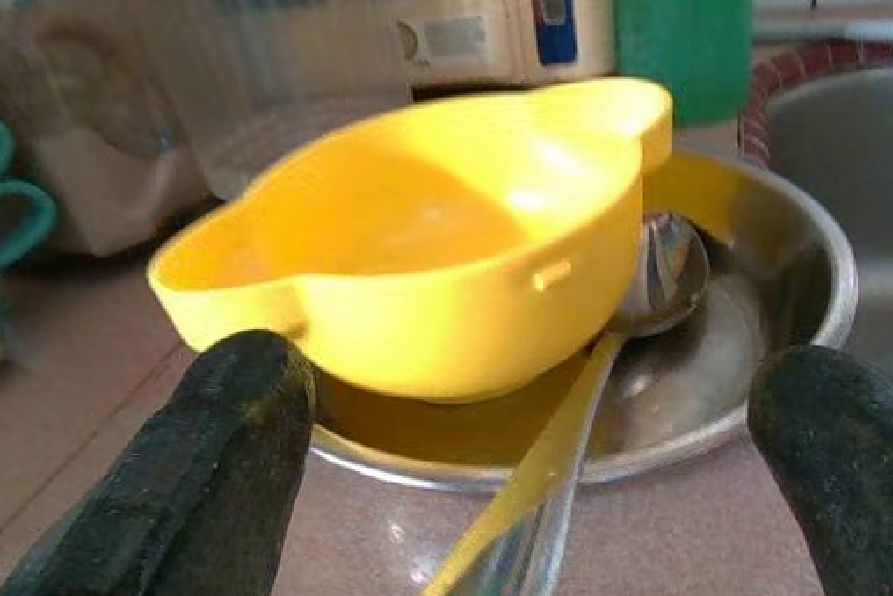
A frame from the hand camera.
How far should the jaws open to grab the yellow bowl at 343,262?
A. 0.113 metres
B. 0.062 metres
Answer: A. 0.113 metres
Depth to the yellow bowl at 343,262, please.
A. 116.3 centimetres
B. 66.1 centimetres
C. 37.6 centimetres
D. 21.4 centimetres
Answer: D. 21.4 centimetres
